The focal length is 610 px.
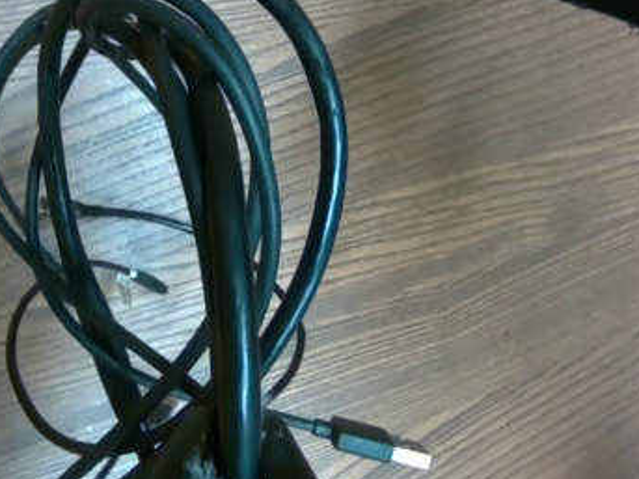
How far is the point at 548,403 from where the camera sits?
1.605 ft

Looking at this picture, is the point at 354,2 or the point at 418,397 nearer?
the point at 354,2

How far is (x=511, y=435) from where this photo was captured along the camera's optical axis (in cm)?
47.6

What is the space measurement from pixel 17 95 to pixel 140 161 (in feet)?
0.255

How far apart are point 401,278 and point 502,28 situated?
20.0 cm

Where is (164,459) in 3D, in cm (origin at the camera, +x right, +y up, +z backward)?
(-1.9, -2.7, -7.4)

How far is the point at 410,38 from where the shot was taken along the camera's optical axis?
0.428m

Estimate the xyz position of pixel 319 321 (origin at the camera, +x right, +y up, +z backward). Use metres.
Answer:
(-0.001, -0.054, -0.406)

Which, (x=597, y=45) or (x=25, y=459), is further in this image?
(x=597, y=45)

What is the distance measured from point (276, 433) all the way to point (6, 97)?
12.17 inches

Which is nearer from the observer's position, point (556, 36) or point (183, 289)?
point (183, 289)

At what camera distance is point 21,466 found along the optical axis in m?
0.330

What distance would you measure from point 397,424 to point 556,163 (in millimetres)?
231

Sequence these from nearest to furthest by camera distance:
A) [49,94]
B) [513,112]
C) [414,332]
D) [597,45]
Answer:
[49,94]
[414,332]
[513,112]
[597,45]

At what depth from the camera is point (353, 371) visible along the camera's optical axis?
418 millimetres

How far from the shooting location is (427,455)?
0.430 metres

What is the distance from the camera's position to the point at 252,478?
0.258 feet

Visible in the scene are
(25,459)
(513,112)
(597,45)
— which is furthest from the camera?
(597,45)

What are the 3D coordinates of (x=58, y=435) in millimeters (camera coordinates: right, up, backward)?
(-152, -114, -338)

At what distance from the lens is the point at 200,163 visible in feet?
0.283

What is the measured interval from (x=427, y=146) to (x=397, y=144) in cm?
2.4

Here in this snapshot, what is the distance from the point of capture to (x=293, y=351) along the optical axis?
1.307 ft

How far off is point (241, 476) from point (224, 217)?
0.034m
